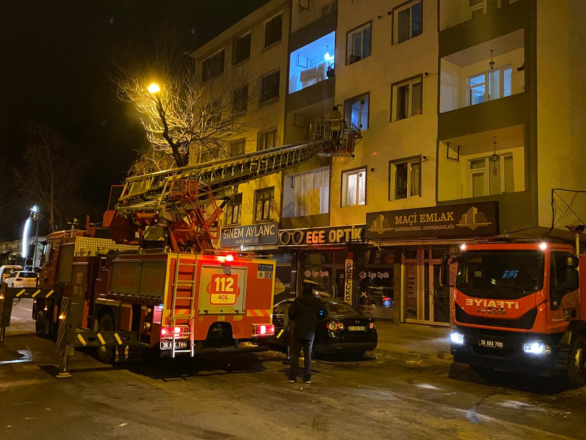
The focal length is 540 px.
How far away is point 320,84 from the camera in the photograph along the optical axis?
24.1 meters

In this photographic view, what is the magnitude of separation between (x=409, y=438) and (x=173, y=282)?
15.7 ft

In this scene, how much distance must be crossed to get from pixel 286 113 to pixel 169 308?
59.0ft

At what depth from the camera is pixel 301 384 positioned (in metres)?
9.38

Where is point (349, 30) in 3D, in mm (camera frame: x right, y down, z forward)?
(2453, -8196, 22942)

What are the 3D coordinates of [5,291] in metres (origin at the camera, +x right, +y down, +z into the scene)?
(-6.67, 1.65, 13.11)

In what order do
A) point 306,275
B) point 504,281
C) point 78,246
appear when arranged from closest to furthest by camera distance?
point 504,281
point 78,246
point 306,275

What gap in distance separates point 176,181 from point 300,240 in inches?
450

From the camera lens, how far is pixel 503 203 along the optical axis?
1582 cm

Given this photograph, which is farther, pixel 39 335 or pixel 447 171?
pixel 447 171

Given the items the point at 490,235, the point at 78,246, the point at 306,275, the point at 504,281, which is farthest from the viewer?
the point at 306,275

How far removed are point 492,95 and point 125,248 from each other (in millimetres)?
13027

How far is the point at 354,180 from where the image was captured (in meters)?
21.9

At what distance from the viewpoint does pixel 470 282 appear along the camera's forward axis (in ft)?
34.5

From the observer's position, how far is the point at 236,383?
9340 mm

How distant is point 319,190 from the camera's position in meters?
23.6

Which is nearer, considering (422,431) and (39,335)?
(422,431)

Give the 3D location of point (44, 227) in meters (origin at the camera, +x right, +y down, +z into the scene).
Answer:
(-26.85, 0.74, 60.40)

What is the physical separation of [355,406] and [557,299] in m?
4.22

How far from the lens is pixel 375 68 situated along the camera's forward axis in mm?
21293

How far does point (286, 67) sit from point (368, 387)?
20.2m

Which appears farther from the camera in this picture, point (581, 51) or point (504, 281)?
point (581, 51)

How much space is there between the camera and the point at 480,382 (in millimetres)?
10250
